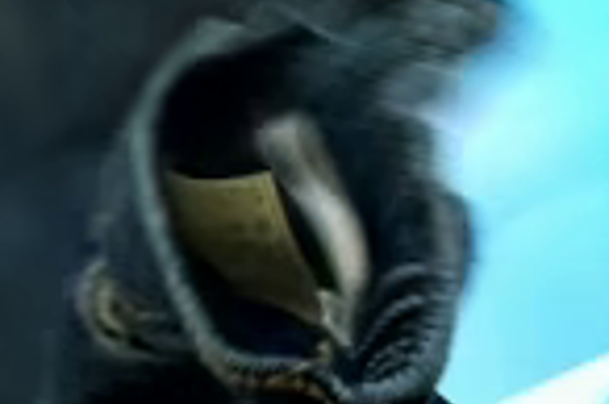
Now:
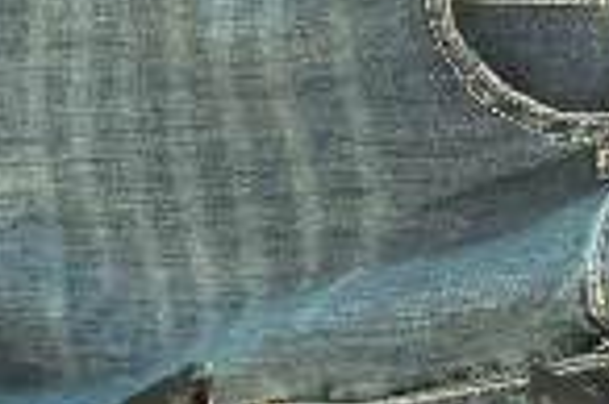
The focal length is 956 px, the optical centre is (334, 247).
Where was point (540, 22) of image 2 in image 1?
out of view
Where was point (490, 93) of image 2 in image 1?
out of view
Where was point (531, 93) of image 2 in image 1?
out of view
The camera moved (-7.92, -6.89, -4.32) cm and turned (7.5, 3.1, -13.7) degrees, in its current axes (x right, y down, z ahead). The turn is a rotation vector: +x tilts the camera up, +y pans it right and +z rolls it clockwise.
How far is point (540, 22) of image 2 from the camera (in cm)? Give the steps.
In image 1: out of view, so can't triangulate
Depth by eye: about 29.7 cm
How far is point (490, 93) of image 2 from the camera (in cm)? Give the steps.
In image 1: out of view, so can't triangulate
Depth by eye: about 30.3 cm
